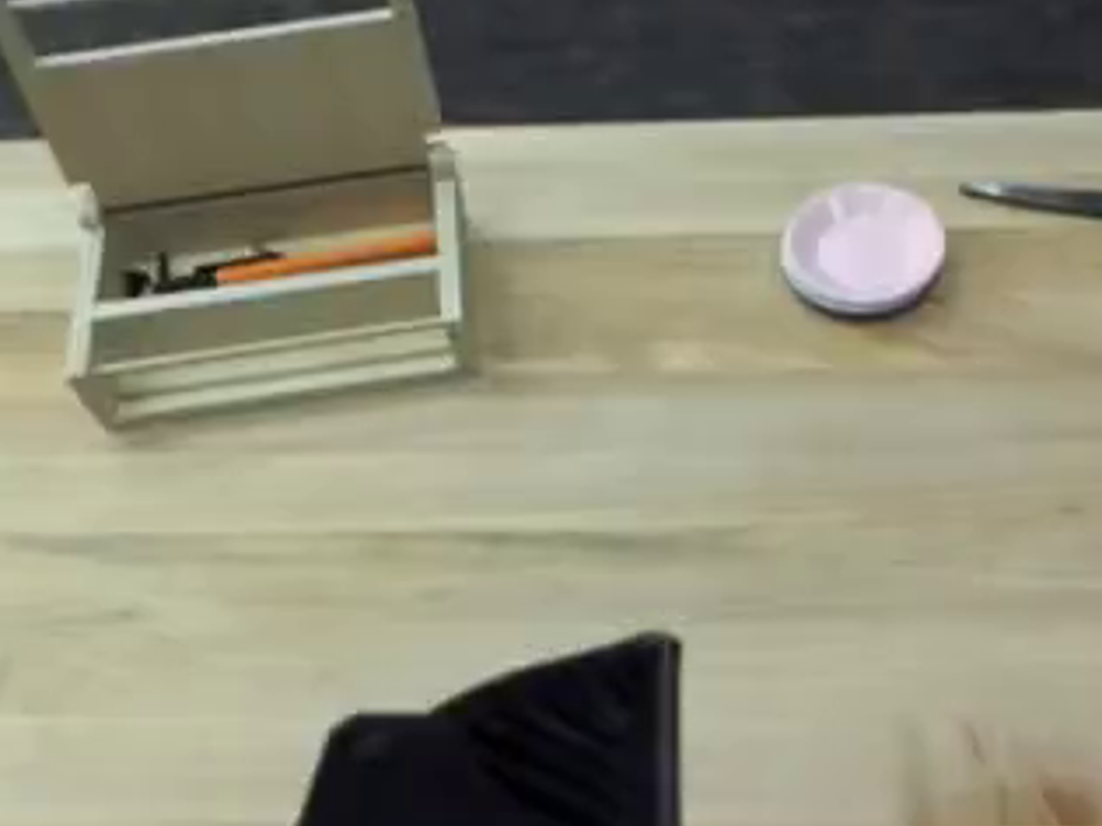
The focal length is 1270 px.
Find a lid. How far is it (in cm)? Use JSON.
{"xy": [267, 106], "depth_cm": 62.0}
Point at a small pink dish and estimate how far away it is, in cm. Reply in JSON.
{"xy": [858, 246], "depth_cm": 64.3}
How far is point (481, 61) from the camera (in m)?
2.03
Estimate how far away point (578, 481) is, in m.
0.58
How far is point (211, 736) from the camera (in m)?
0.53
